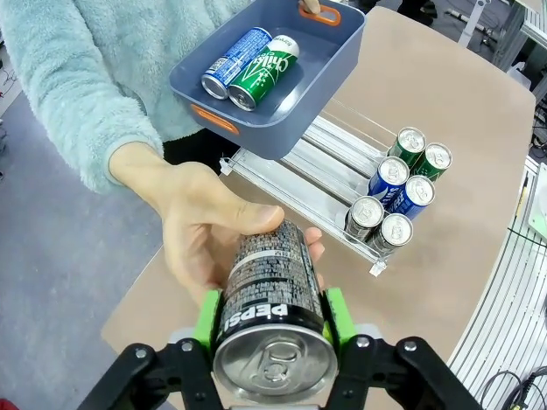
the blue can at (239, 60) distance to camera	44.1 cm
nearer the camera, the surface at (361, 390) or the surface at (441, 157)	the surface at (361, 390)
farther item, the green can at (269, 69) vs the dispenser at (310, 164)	the dispenser
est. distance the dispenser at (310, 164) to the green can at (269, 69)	25.2 cm
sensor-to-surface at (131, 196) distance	163.5 cm
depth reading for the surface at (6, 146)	187.2 cm
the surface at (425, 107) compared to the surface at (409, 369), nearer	the surface at (409, 369)
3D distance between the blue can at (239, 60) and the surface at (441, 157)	36.8 cm
